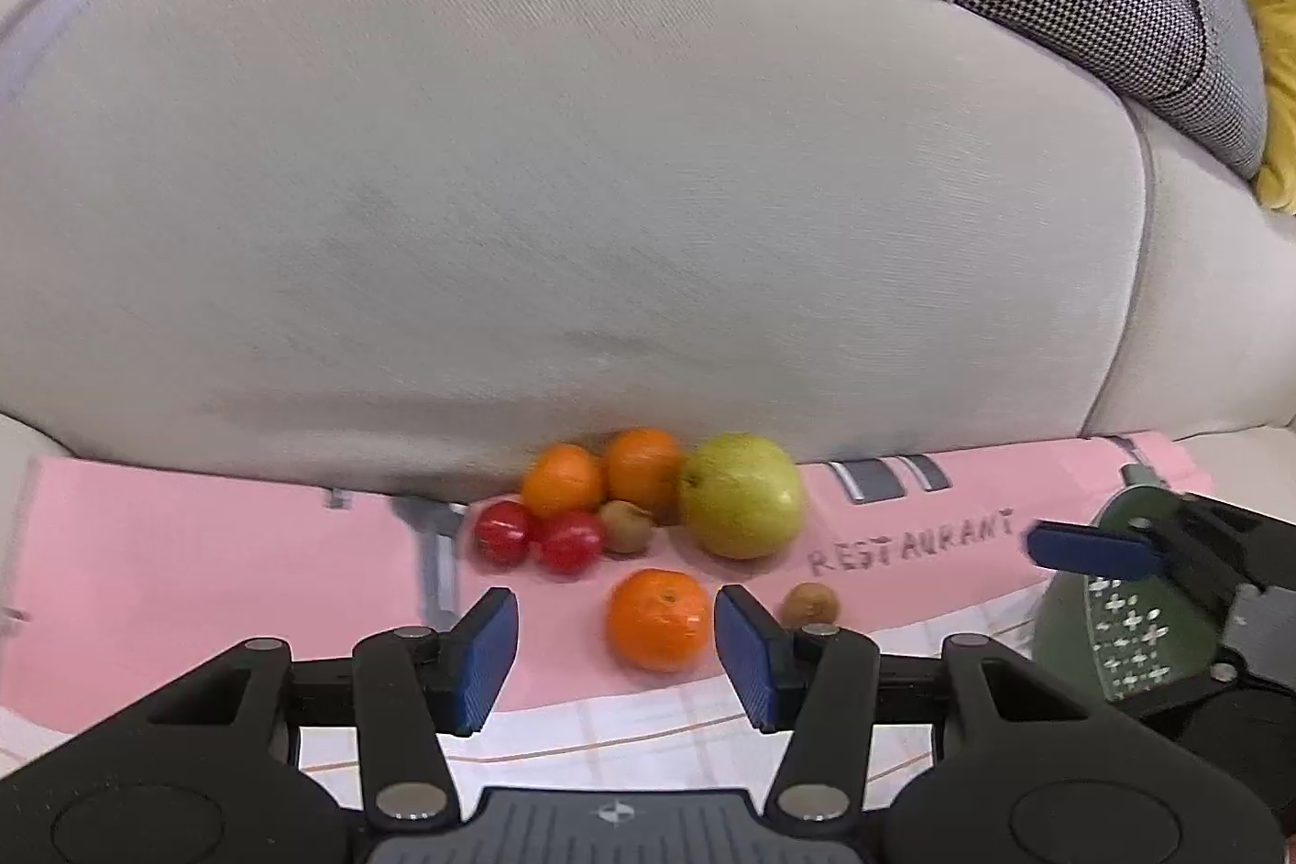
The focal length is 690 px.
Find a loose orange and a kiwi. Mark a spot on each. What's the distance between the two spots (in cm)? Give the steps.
Loose orange: pixel (656, 621), depth ≈ 27.3 cm
Kiwi: pixel (626, 527), depth ≈ 32.7 cm
Gap across the image ≈ 3.5 cm
Depth gap = 32.7 − 27.3 = 5.4 cm
Distance = √(gap across the image² + depth gap²) = √(3.5² + 5.4²) = 6.4 cm
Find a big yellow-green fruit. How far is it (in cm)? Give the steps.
Position in the image: (739, 496)
Opposite edges: (676, 497), (807, 497)
Size in pixels = 807 − 676 = 131 px
Real size ≈ 6.5 cm
Distance from the camera = focal length × real size ÷ size in pixels = 690 × 6.5 ÷ 131 = 34.2 cm
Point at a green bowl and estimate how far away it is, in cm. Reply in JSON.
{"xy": [1114, 624], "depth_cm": 31.8}
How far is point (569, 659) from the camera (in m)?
0.287
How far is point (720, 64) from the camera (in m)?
0.292
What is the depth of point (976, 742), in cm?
6.7
